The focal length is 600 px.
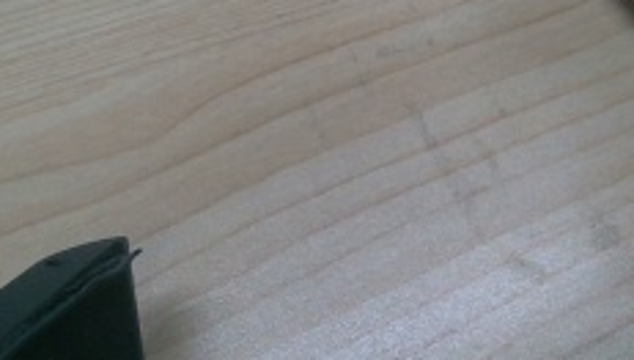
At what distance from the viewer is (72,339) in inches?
2.73

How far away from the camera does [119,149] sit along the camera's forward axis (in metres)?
0.120

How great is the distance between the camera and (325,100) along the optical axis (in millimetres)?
123

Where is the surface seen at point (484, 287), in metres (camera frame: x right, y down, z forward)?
(0.030, 0.019, 0.103)

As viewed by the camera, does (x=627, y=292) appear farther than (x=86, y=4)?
No

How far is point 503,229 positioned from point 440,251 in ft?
0.042

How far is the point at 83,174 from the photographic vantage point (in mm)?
117

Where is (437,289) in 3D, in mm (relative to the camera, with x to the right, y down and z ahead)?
(21, 19, 103)

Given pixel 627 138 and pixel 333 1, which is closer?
pixel 627 138

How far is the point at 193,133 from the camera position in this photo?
0.397 ft

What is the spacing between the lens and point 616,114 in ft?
0.391

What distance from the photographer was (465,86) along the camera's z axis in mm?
124

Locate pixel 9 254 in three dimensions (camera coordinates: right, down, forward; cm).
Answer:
(-5.5, 1.3, 10.9)

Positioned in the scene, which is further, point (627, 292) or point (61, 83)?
point (61, 83)

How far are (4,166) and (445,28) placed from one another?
3.72 inches

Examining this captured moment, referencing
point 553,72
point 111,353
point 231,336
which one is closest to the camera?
point 111,353

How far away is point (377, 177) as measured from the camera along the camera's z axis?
114 mm

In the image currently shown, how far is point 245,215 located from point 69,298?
0.045m

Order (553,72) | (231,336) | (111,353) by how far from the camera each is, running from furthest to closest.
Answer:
(553,72) > (231,336) > (111,353)

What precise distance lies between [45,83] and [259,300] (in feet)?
0.217

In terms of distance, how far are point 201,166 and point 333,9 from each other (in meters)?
0.047

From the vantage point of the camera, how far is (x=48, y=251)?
0.109 m

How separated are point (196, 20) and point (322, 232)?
5.8 centimetres
